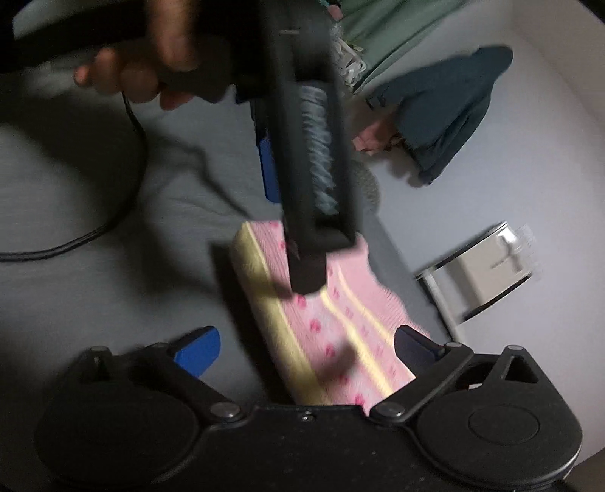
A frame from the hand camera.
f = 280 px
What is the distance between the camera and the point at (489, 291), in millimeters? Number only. 1277
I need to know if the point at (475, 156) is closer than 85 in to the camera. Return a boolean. True
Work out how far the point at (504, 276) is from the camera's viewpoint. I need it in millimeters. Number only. 1245
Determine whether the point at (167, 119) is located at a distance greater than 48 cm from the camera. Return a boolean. False
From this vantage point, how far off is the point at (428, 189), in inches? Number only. 58.2
